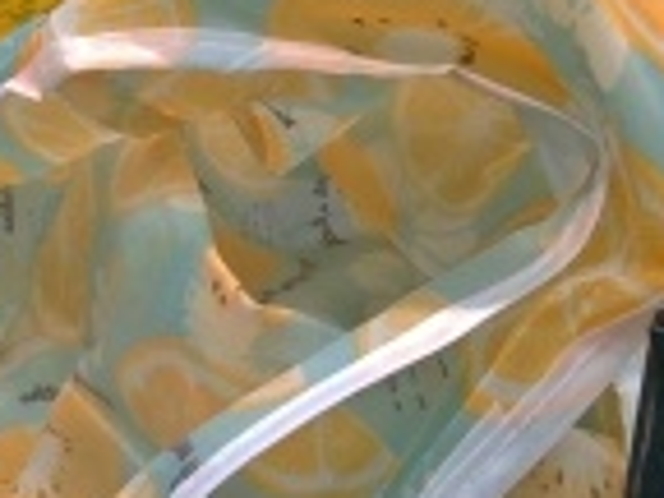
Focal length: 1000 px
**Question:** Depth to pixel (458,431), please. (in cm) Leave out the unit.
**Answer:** 14.0

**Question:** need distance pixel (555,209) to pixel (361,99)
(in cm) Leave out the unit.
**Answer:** 3.2

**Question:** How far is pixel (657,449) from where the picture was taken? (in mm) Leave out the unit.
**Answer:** 98

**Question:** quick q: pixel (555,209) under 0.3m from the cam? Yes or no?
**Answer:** yes

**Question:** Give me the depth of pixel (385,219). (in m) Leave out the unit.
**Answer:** 0.155

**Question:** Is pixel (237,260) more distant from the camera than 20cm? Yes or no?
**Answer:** no

